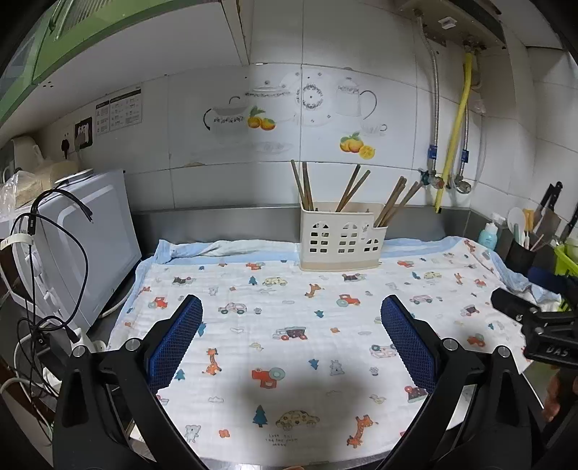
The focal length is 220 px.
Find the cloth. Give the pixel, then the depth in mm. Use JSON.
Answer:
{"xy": [289, 344], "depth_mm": 315}

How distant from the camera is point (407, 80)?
0.444 m

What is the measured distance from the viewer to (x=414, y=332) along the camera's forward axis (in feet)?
0.241

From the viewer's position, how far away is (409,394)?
0.215 m

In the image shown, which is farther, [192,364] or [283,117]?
[283,117]

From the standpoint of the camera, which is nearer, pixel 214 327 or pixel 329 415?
pixel 329 415

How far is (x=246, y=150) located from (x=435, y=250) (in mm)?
604

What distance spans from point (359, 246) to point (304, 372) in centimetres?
29.7

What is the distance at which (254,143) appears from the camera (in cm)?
49.4

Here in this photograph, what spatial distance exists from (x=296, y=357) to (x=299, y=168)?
41.9 centimetres

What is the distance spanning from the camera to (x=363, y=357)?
287 mm

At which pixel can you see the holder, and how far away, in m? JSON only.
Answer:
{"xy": [341, 237], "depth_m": 0.459}

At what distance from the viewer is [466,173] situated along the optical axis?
1.882ft

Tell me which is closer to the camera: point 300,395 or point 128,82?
point 300,395

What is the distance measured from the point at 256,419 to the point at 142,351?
22.7cm

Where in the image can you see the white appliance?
(83, 239)

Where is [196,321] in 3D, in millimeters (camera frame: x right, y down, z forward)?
(-48, 44, 100)

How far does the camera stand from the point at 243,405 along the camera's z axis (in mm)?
214

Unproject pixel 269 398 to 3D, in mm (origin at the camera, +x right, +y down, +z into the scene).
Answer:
(-28, 211, 228)

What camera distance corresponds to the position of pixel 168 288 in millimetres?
412
